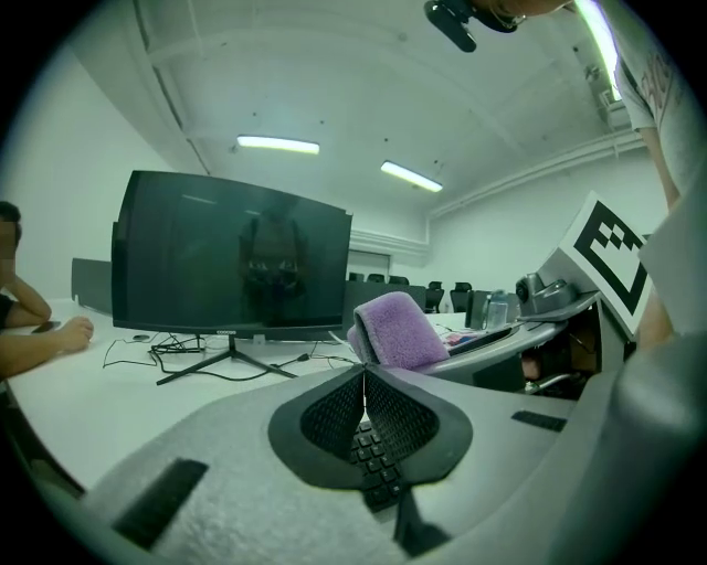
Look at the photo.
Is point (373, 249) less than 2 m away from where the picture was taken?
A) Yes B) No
B

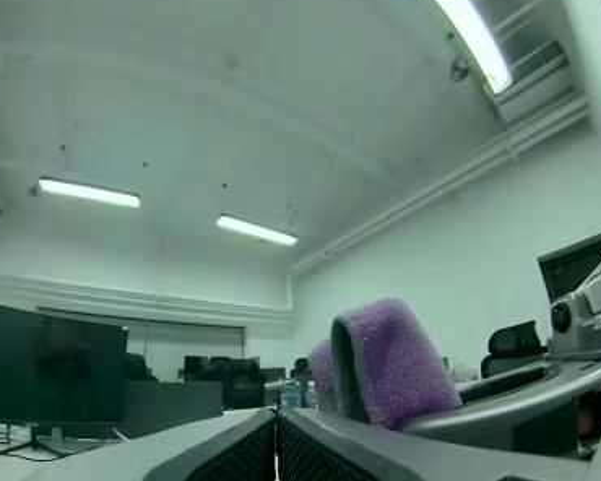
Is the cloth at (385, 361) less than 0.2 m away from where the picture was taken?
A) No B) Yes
B

